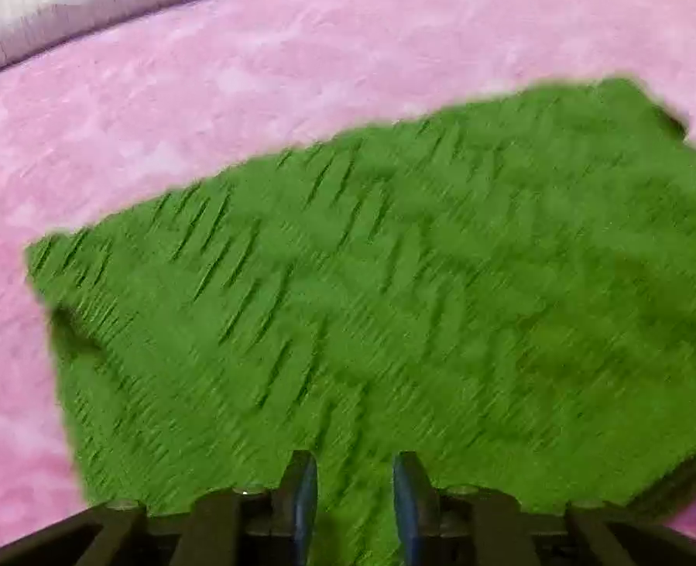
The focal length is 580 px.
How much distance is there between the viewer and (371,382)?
0.671 feet

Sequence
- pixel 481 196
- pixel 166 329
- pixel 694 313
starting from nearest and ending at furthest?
1. pixel 694 313
2. pixel 166 329
3. pixel 481 196

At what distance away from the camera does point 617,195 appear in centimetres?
26.9

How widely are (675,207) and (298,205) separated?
0.629 ft

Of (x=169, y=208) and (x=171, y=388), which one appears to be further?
(x=169, y=208)

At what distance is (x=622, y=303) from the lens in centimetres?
21.6

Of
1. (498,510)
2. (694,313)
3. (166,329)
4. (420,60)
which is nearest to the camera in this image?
(498,510)

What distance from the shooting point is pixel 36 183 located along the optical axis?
431mm

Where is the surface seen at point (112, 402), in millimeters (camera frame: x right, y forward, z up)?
(-98, 222, -48)

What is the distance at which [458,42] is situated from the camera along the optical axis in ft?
1.83

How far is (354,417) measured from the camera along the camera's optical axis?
7.67 inches

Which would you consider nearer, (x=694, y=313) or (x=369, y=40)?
(x=694, y=313)

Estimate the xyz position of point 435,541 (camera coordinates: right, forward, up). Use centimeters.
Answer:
(1.5, 9.3, -4.5)

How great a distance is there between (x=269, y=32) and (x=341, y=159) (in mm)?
412

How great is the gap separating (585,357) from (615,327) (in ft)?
0.07

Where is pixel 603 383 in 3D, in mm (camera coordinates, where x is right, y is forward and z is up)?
(93, 193, -35)

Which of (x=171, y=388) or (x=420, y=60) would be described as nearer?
(x=171, y=388)

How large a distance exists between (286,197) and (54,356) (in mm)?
140

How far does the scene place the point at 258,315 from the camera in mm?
234

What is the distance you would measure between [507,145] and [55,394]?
0.27 metres

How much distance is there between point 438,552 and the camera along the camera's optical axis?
93 millimetres

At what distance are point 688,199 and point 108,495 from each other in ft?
0.99

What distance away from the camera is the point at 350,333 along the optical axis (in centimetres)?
22.2
